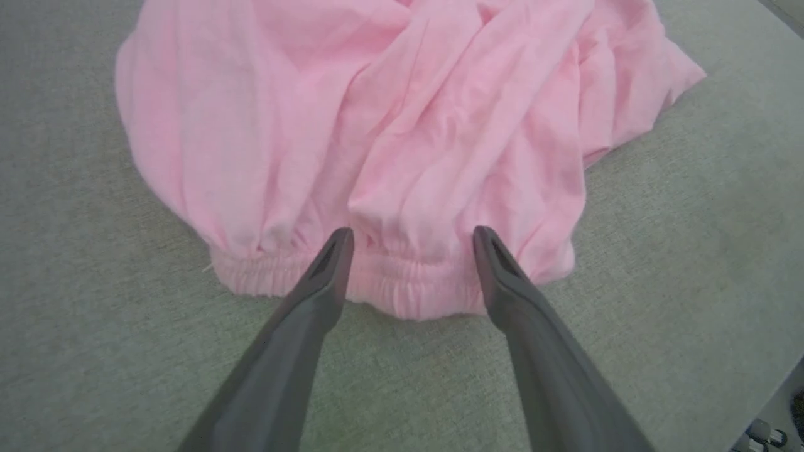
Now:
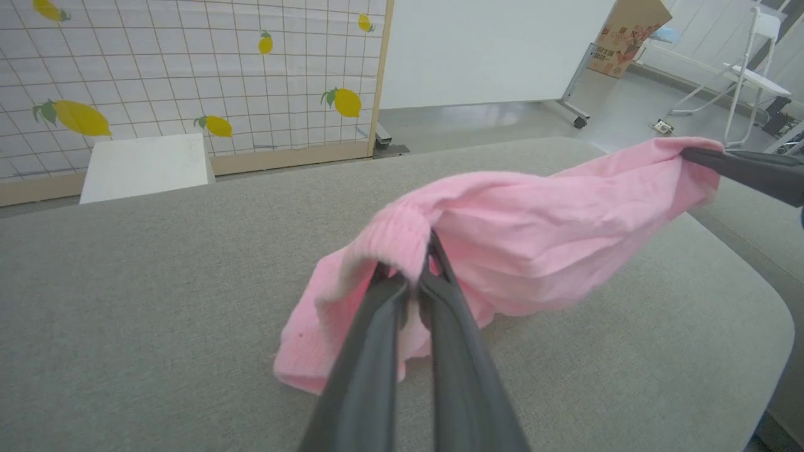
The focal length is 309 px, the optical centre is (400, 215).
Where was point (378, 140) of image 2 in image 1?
out of view
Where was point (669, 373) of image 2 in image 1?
[723, 223]
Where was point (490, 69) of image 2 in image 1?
out of view
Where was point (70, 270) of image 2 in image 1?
out of view
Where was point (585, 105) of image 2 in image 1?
out of view
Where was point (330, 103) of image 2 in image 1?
out of view
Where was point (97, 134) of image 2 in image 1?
out of view
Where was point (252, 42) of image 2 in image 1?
out of view
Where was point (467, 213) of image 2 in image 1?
moved
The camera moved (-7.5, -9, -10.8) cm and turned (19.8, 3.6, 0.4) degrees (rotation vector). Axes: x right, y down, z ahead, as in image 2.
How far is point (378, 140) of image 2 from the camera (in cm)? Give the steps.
Match in image 1: out of view, so can't triangulate
Depth by eye ~ 103.0 cm
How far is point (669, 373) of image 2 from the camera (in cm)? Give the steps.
Match in image 1: (723, 223)
Lens distortion: too large to triangulate
Depth by eye ~ 29.4 cm
